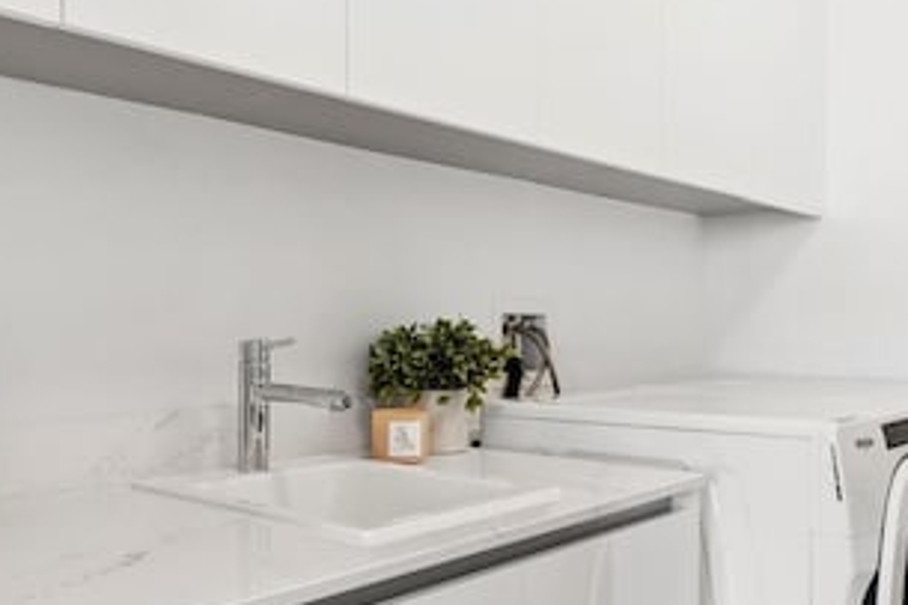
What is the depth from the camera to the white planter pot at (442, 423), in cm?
185.1
